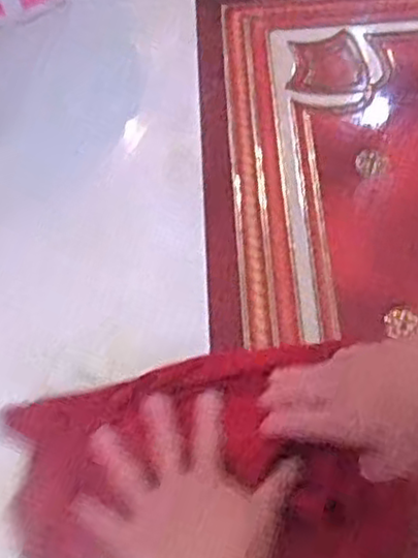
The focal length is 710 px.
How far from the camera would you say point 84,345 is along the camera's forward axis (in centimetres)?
59.5

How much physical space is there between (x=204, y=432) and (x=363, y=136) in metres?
0.310

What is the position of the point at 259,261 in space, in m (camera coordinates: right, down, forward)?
(0.044, -0.016, 0.617)

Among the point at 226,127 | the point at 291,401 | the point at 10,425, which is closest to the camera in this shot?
the point at 291,401

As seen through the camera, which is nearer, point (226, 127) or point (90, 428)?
point (90, 428)

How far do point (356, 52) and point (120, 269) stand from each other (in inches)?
12.91

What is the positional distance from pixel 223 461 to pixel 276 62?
39.6cm

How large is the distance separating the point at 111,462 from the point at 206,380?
0.296 ft

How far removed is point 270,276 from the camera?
0.616 m

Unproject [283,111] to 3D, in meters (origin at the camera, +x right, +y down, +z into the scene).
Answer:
(0.073, -0.165, 0.678)

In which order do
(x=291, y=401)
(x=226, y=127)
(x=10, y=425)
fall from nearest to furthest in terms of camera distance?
(x=291, y=401), (x=10, y=425), (x=226, y=127)

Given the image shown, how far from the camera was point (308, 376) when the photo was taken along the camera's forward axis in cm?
51.7

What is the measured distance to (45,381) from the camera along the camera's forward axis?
582mm

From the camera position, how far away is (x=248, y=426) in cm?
53.2

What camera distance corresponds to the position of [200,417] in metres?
0.543

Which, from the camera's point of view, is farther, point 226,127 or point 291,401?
point 226,127

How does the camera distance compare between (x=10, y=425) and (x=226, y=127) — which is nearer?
(x=10, y=425)

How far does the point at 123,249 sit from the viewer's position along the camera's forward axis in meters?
0.636

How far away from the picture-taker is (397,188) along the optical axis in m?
0.631

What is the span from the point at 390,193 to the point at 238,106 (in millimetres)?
169

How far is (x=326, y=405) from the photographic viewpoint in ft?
1.542

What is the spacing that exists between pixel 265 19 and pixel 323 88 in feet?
0.343

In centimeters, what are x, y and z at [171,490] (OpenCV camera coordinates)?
(-2.6, 14.6, 52.0)
